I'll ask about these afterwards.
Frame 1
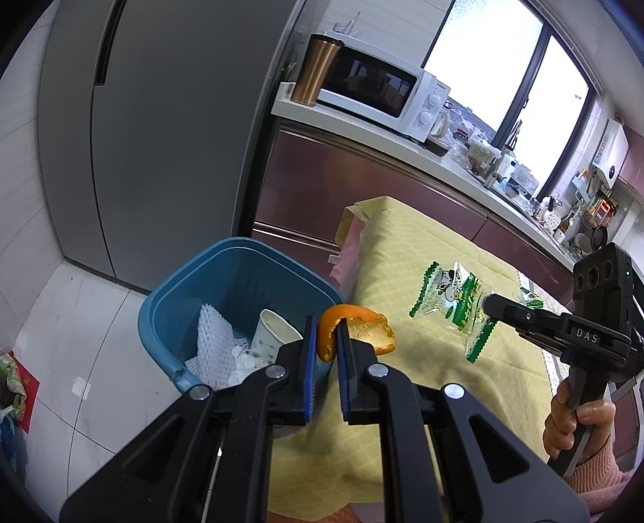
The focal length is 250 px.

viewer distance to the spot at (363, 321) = 127 millimeters
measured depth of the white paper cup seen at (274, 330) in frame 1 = 353 millimeters
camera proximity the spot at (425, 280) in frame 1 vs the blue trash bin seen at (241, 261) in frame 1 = the spot at (425, 280) in frame 1
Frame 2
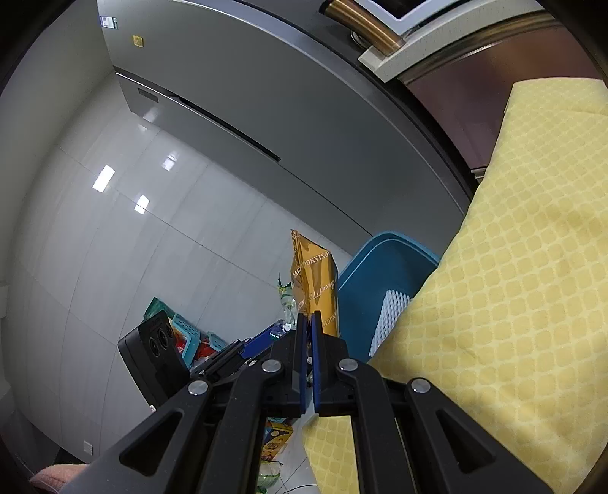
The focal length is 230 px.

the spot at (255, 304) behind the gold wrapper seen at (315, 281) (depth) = 1171 millimeters
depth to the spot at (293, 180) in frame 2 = 920 millimeters
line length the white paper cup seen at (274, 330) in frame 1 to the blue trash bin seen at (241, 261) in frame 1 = 112 millimeters
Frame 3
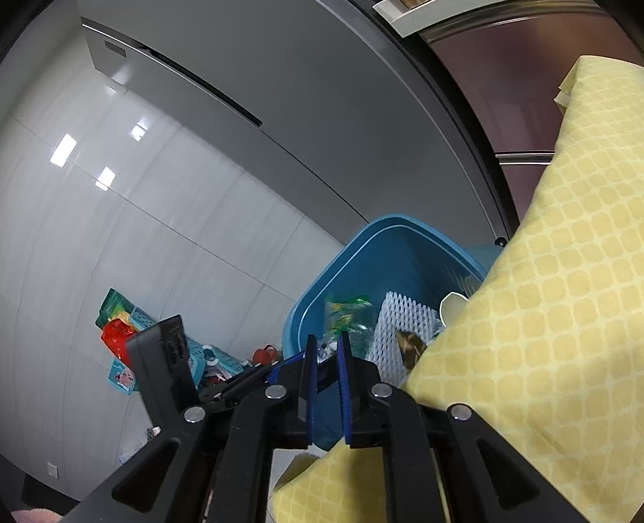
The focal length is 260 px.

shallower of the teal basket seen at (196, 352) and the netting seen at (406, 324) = the netting
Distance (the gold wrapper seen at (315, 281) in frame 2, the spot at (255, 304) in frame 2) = 1228 millimeters
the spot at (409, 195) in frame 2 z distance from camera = 627 millimeters
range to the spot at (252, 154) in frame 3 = 938 millimeters
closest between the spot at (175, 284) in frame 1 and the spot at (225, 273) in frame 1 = the spot at (175, 284) in frame 1
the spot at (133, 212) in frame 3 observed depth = 914 millimeters
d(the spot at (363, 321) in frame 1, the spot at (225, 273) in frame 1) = 251 millimeters
